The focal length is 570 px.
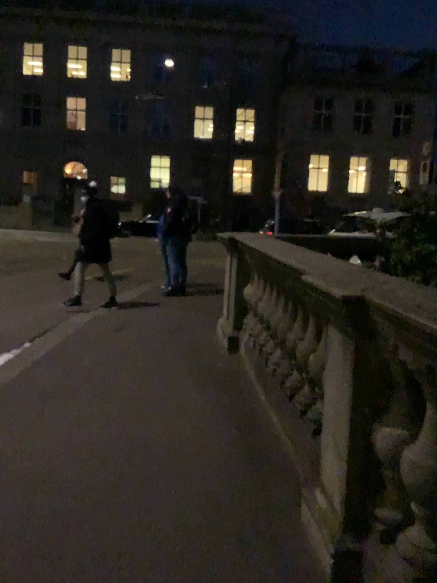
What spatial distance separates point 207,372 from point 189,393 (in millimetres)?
551

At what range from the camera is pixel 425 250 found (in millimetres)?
3826

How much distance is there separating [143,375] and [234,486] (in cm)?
183

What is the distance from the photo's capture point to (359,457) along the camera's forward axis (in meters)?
2.08

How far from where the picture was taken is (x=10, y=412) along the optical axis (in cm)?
358

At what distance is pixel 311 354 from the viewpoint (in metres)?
3.15

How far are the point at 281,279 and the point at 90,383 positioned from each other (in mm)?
1626

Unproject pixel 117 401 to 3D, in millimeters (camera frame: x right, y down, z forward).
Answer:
(-677, 737, 3814)

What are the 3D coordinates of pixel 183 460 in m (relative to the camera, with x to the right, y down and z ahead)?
(-0.18, 0.88, 2.98)

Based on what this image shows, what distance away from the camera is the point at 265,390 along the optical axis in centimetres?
394

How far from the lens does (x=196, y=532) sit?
2.34 m

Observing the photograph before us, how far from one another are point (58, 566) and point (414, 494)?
4.23 ft

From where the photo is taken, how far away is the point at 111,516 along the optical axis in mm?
2431

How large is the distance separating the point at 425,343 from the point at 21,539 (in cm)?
170

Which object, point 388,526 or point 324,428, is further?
point 324,428

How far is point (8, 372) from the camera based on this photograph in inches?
174

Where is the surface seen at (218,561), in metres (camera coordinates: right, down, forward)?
(0.00, 1.01, 2.16)

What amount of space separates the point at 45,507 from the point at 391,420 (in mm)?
1517

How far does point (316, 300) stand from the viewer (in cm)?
251
